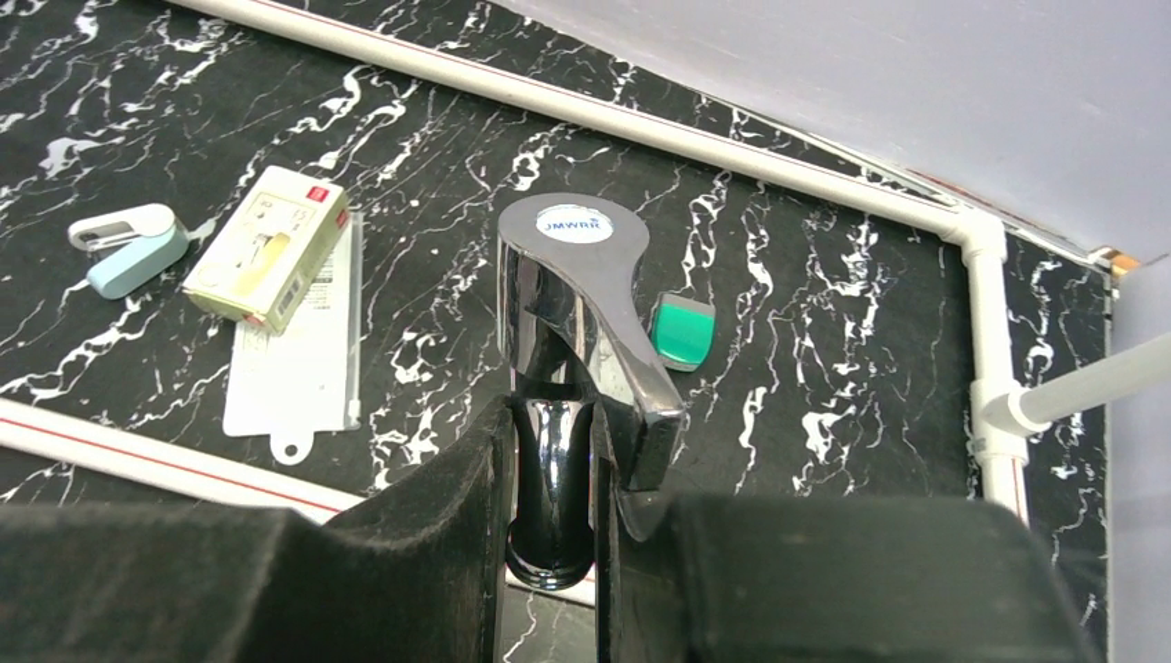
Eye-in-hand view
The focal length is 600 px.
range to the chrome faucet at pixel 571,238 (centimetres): 11.0
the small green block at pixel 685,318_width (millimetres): 44
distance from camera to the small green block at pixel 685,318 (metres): 0.447
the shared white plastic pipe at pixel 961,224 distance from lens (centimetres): 53.2
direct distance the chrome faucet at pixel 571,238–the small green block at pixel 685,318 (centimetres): 34.6
